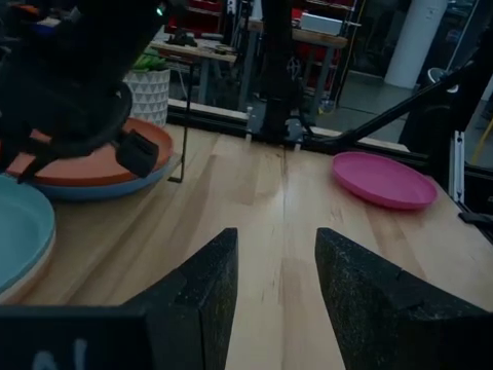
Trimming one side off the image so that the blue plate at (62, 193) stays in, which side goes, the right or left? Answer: right
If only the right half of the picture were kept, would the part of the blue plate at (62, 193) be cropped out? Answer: yes
